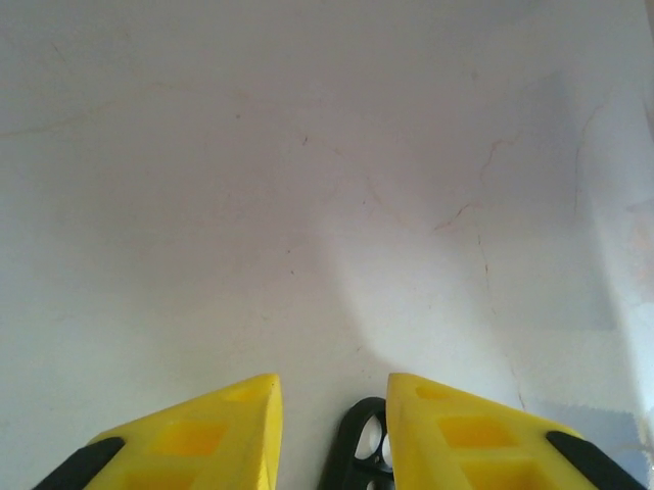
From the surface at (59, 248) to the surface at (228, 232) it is 47 mm.
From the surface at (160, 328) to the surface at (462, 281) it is 145 mm.
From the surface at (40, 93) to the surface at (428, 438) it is 126 mm.
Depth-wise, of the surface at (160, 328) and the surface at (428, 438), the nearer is the surface at (428, 438).
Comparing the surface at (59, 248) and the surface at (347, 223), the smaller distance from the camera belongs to the surface at (59, 248).
